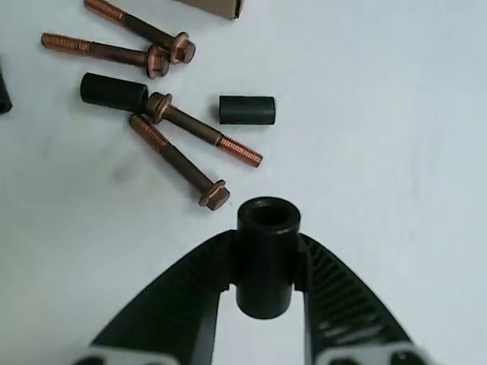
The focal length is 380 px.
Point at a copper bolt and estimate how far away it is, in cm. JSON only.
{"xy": [161, 109], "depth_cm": 21.8}
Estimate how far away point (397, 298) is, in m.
0.235
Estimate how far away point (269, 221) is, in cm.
13.3
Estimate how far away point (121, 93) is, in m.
0.216
